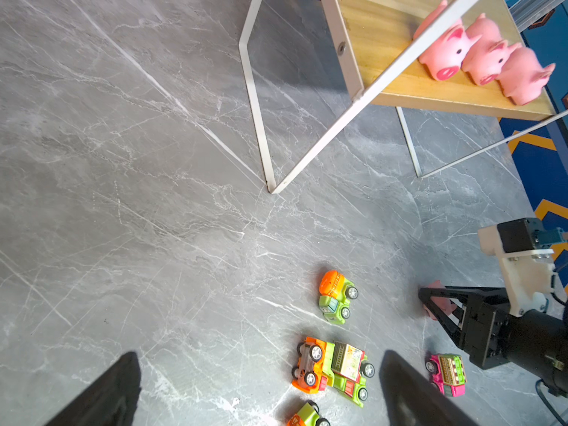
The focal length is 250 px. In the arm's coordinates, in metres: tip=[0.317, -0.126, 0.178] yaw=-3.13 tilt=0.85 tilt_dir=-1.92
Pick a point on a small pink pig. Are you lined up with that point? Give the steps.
Small pink pig: pixel (442, 57)
Spot straight below the gripper: (196, 331)
Gap right in the picture ≈ 0.136 m
Gap up in the picture ≈ 0.183 m
Picture right, in the arm's axes = (cos(yaw), sin(yaw)) = (cos(-3.13), sin(-3.13)) = (-1.000, -0.012)
Picture up, in the arm's axes = (-sin(yaw), cos(yaw)) = (0.012, -1.000)
Move = gap right × picture right + gap up × picture up = 0.136 × (-1.000, -0.012) + 0.183 × (0.012, -1.000) = (-0.134, -0.185) m
Goal = tip + move = (0.317, -0.126) + (-0.134, -0.185) = (0.183, -0.311) m
Distance to move = √((-0.134)² + (-0.185)²) = 0.228 m
Lined up (within 0.02 m)? 0.228 ≥ 0.02, so no
